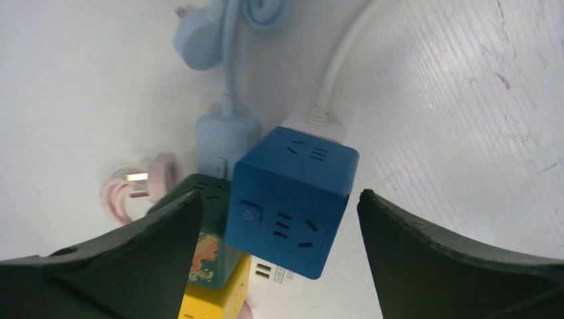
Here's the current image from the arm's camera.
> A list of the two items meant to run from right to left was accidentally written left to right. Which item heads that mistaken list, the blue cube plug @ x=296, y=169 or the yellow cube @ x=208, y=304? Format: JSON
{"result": "the yellow cube"}
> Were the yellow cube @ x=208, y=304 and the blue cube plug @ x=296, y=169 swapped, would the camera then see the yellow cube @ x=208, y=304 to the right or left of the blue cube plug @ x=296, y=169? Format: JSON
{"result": "right"}
